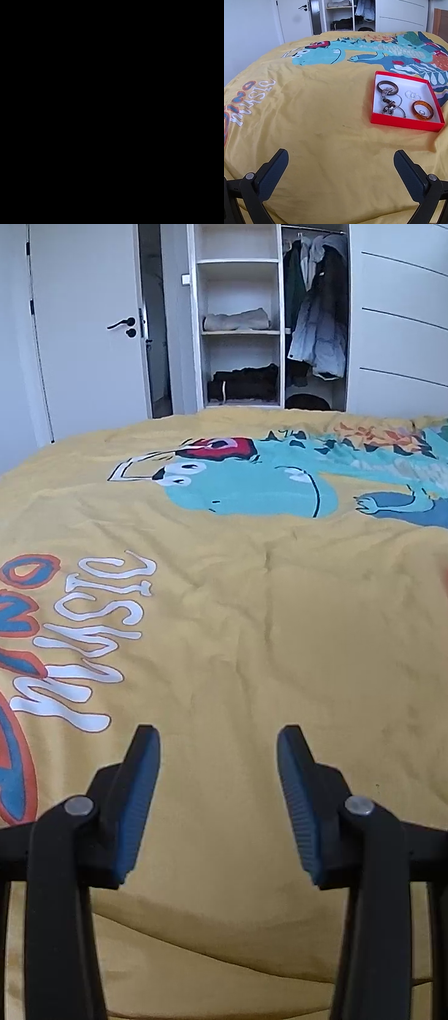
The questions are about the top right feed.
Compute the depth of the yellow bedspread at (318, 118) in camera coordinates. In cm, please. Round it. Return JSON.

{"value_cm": 33}

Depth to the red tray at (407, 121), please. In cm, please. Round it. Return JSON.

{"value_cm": 26}

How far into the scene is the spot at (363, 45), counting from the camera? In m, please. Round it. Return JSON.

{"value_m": 0.73}

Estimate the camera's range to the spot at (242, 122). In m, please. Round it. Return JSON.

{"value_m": 0.33}

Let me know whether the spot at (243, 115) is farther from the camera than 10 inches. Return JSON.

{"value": true}

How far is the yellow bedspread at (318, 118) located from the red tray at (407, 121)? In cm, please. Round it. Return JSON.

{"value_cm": 22}

